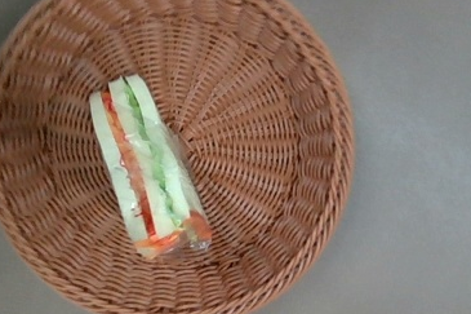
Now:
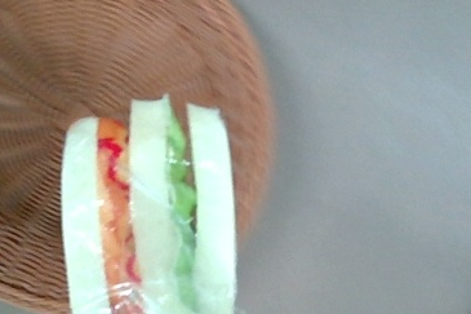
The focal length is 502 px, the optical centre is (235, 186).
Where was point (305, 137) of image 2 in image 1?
[364, 189]
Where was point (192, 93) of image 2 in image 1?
[275, 136]
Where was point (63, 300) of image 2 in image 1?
[130, 307]
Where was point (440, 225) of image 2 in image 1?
[466, 283]
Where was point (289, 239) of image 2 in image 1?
[334, 277]
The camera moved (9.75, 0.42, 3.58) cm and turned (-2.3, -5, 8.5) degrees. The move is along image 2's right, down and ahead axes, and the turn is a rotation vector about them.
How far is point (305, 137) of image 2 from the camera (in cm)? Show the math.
Same point in image 1: (364, 189)
Lens distortion: small
Without the rotation = (364, 189) rotated by (2.3, 5, -8.5) degrees = (409, 146)
Shift in x = 409 − 305 = 104 px
Pixels from centre = 409 − 235 = 174 px
Depth = (focal length × move right − pixels from centre × move ahead) ÷ shift = (502 × 9.75 − 174 × 3.58) ÷ 104 = (4894.5 − 622.92) ÷ 104 = 4271.58 ÷ 104 = 41.1 cm
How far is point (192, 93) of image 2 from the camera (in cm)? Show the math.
Same point in image 1: (275, 136)
Lens distortion: small
Without the rotation = (275, 136) rotated by (2.3, 5, -8.5) degrees = (310, 106)
Shift in x = 310 − 192 = 118 px
Pixels from centre = 310 − 235 = 75 px
Depth = (focal length × move right − pixels from centre × move ahead) ÷ shift = (502 × 9.75 − 75 × 3.58) ÷ 118 = (4894.5 − 268.5) ÷ 118 = 4626 ÷ 118 = 39.2 cm
